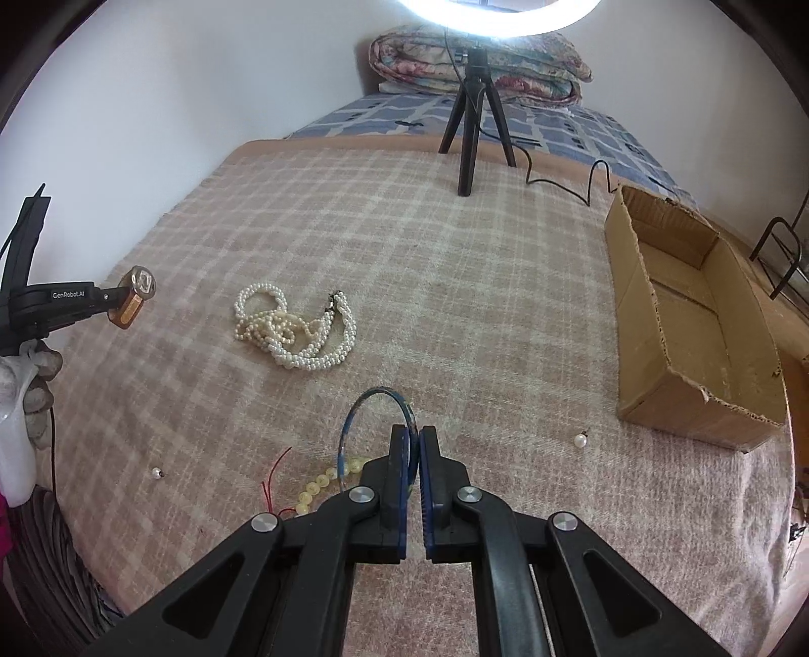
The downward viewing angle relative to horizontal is 53°.
